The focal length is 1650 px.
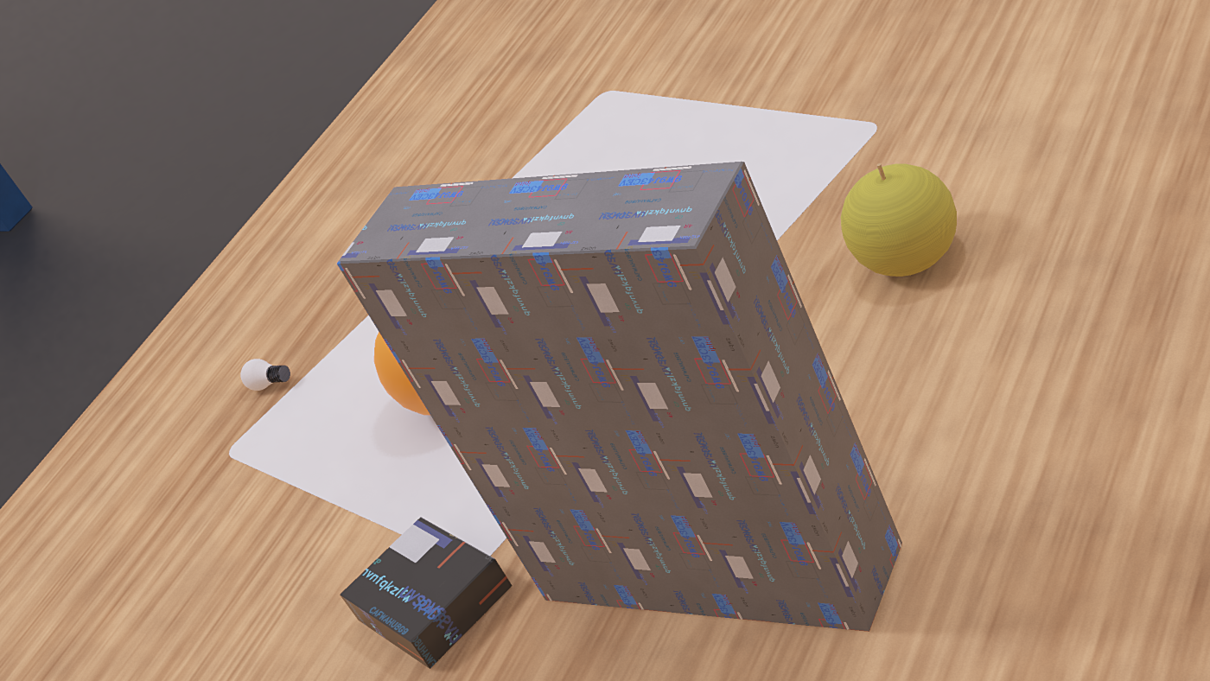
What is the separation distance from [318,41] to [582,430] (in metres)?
3.081

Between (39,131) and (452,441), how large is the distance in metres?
3.422

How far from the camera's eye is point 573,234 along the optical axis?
684mm

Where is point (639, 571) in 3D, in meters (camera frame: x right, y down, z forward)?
(0.017, 0.115, 0.823)

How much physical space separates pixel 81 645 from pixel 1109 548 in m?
0.612

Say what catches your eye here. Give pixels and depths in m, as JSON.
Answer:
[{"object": "box", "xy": [426, 591], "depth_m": 0.885}]

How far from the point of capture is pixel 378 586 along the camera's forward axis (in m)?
0.904

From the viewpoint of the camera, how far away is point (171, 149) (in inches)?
139.94

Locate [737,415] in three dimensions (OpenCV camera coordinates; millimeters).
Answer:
(57, 32, 705)

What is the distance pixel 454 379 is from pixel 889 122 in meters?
0.448

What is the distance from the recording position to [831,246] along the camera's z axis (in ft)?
3.342

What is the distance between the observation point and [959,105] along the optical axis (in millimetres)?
1081

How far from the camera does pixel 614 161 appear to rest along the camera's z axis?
119.7 cm

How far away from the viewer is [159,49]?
159.05 inches

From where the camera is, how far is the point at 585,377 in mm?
729

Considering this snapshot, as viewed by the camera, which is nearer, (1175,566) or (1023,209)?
(1175,566)

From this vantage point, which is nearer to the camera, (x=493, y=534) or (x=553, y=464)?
(x=553, y=464)

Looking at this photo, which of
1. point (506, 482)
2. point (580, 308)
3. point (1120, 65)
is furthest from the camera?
point (1120, 65)
